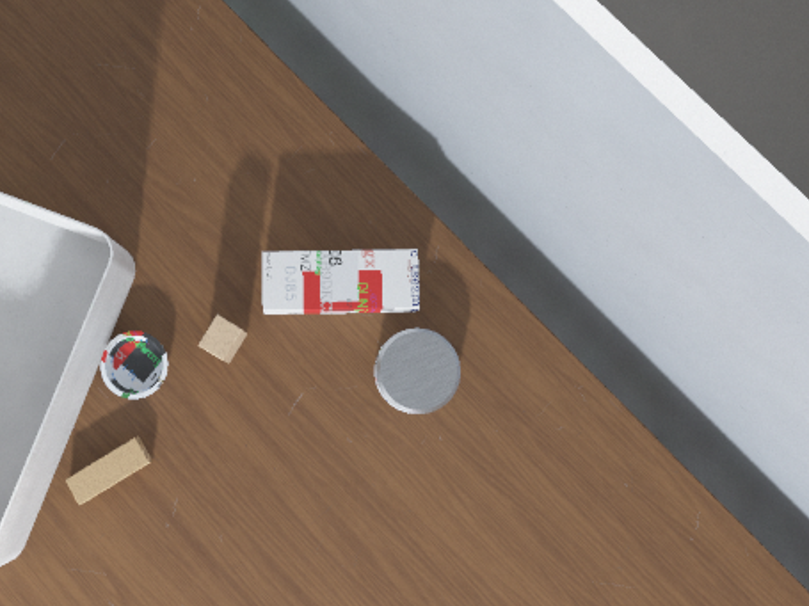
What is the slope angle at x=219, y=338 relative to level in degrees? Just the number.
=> 0
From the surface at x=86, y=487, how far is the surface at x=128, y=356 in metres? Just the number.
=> 0.135
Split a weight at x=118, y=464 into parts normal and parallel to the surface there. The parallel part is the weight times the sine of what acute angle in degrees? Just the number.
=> 1
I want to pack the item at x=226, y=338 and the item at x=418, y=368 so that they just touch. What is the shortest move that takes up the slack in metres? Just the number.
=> 0.135
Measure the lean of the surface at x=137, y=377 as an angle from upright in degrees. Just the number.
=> 90
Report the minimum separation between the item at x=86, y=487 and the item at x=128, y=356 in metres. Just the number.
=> 0.038
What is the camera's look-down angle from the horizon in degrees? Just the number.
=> 83
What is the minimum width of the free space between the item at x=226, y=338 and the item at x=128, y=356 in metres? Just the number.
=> 0.038
